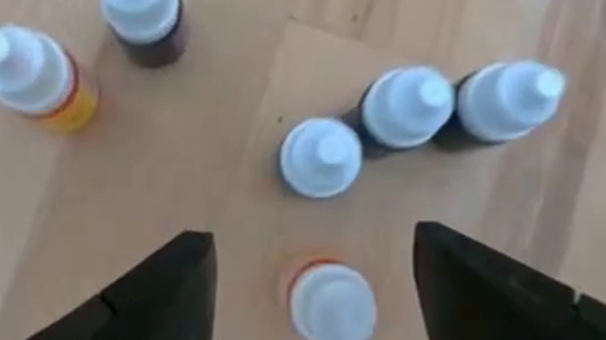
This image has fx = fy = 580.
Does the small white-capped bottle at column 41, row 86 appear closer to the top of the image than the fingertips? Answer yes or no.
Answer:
Yes.
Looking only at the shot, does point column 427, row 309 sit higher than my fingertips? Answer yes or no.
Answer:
No.
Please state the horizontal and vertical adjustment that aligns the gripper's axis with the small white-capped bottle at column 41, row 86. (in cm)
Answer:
Left by 5.7 centimeters; up by 2.4 centimeters.
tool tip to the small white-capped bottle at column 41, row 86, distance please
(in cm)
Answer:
Around 6.6 centimeters.
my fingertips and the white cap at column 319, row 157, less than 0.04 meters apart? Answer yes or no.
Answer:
Yes.
